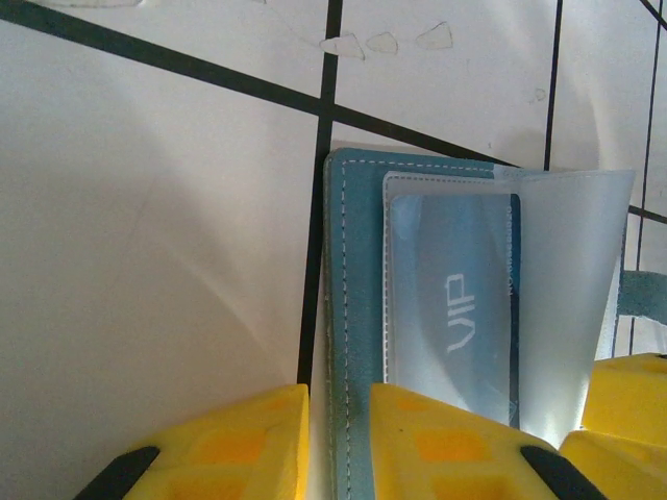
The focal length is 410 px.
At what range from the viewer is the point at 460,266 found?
0.111 metres

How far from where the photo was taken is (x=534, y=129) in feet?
0.477

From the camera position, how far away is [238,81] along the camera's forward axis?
8.1cm

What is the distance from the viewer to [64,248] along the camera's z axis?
0.066m

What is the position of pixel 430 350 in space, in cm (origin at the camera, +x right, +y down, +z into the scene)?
(2.6, 2.5, 10.6)

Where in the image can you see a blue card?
(453, 302)

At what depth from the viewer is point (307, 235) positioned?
0.093 metres

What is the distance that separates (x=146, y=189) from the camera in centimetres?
7.3

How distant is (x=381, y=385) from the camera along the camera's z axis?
0.087 metres

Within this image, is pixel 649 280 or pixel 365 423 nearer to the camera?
pixel 365 423

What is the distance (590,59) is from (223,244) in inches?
6.80

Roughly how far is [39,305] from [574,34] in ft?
0.637

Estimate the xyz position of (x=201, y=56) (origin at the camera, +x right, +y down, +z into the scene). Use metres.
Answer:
(-0.024, -0.037, 0.077)

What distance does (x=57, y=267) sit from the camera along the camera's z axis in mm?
66

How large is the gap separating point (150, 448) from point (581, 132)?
7.24 inches

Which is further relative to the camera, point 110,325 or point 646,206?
point 646,206

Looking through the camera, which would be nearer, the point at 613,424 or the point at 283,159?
the point at 283,159

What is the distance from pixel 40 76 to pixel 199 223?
0.033 metres
